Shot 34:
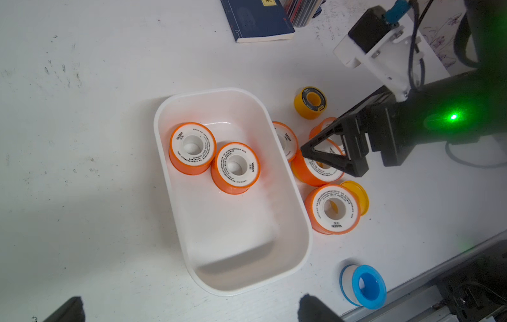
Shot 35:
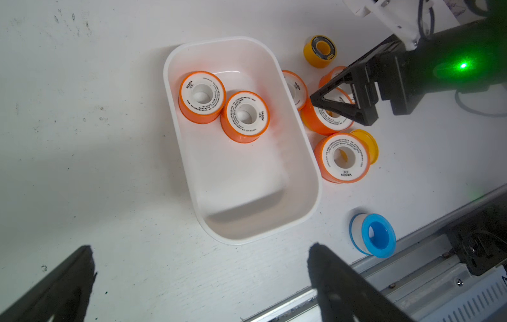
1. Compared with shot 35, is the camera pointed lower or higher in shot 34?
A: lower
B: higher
B: higher
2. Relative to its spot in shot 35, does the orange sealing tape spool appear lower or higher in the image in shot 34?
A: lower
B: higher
A: lower
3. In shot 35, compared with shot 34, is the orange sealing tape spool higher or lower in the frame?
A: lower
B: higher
B: higher
